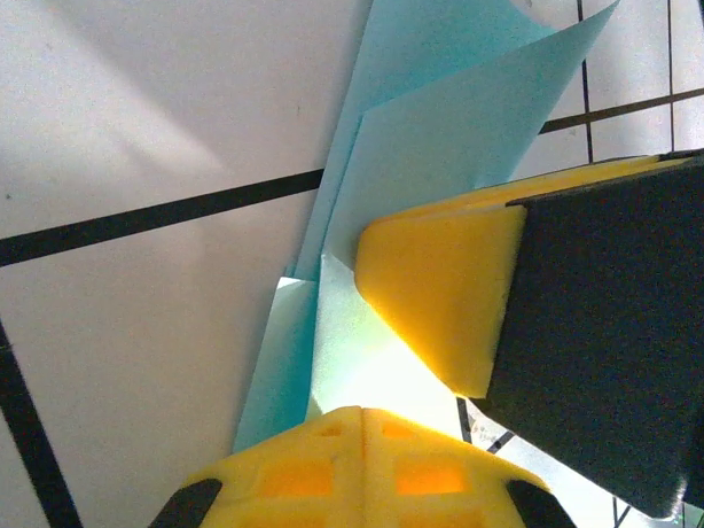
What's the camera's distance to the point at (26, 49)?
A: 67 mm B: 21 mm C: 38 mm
A

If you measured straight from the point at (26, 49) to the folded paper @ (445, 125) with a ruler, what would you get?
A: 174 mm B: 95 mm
B

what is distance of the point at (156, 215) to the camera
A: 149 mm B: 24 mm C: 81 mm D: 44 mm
C

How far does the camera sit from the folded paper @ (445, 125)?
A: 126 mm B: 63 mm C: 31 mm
A

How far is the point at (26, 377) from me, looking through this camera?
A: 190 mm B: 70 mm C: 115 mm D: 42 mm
B

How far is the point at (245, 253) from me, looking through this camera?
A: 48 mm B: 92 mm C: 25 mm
B

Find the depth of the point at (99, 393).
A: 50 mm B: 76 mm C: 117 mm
B

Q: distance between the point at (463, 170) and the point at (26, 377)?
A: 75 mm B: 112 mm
B

